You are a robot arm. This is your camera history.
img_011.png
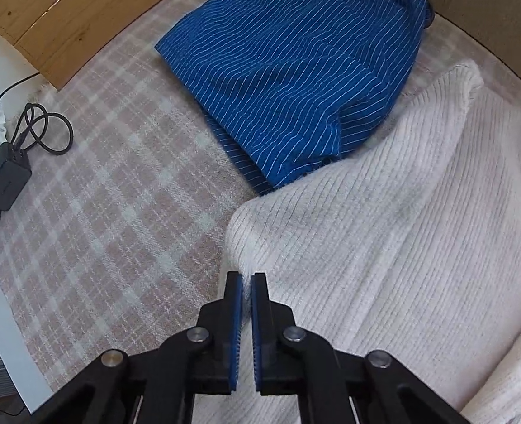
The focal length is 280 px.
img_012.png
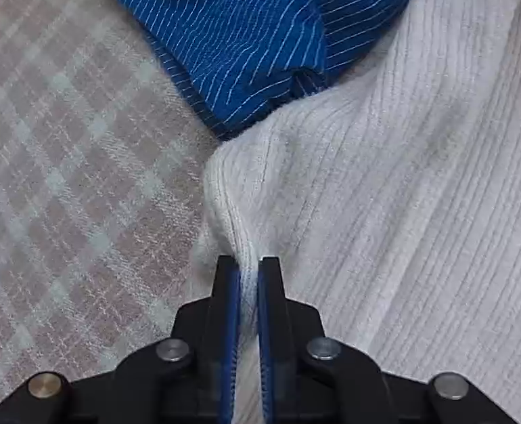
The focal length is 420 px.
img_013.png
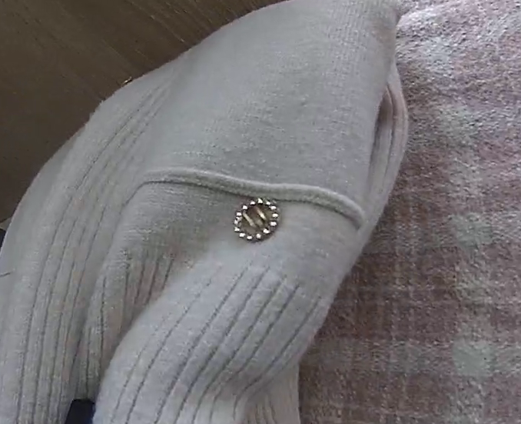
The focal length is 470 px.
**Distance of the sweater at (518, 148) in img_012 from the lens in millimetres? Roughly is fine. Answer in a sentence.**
The z-distance from the camera to the sweater at (518, 148) in img_012 is 141 mm.

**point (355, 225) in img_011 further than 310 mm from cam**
no

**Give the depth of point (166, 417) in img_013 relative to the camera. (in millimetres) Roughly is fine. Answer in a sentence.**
The estimated depth of point (166, 417) in img_013 from the camera is 90 mm.

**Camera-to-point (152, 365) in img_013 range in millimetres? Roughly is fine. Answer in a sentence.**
The camera depth at point (152, 365) in img_013 is 94 mm.

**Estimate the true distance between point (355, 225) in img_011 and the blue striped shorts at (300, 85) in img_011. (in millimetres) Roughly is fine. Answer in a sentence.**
The real-world distance between point (355, 225) in img_011 and the blue striped shorts at (300, 85) in img_011 is approximately 94 mm.

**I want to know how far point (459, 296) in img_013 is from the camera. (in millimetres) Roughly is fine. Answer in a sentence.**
The distance between the camera and point (459, 296) in img_013 comes out to 132 mm.

